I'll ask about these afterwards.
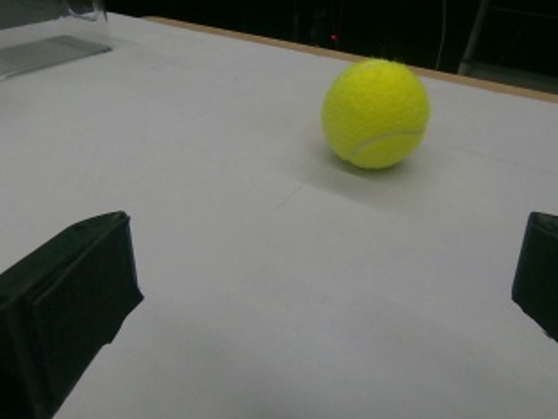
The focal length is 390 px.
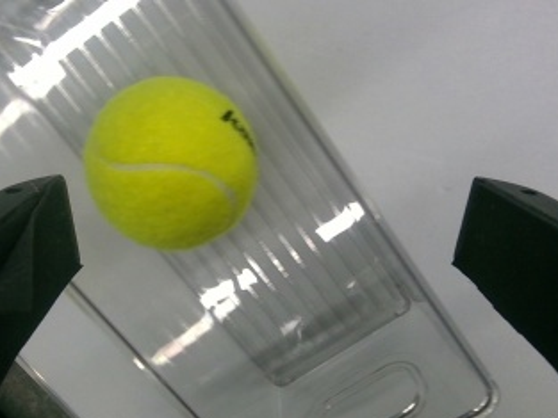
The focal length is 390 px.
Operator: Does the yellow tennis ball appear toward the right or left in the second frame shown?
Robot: Left
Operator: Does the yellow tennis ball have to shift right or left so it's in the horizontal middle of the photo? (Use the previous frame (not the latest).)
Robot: Left
